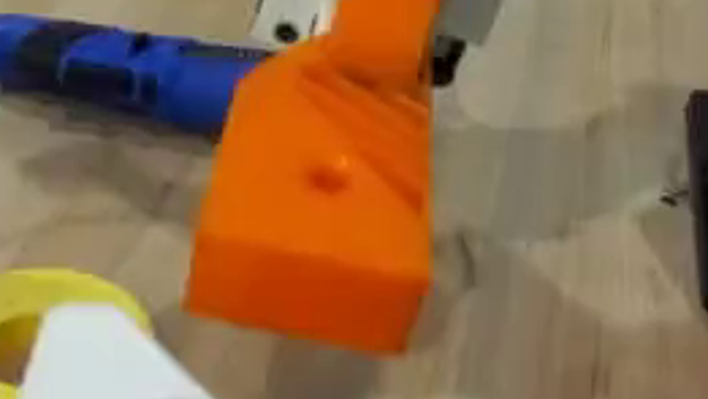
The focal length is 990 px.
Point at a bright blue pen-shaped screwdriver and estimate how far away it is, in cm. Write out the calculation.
Location: (107, 63)
Edges: (108, 110), (120, 29)
Size in the image = sqrt((120 - 108)^2 + (110 - 29)^2) = 82 px
Real size ≈ 4.1 cm
Distance from the camera = focal length * real size / size in the image = 990 * 4.1 / 82 = 49.5 cm
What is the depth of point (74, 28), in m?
0.511
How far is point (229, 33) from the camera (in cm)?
59.9
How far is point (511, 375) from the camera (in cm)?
38.9
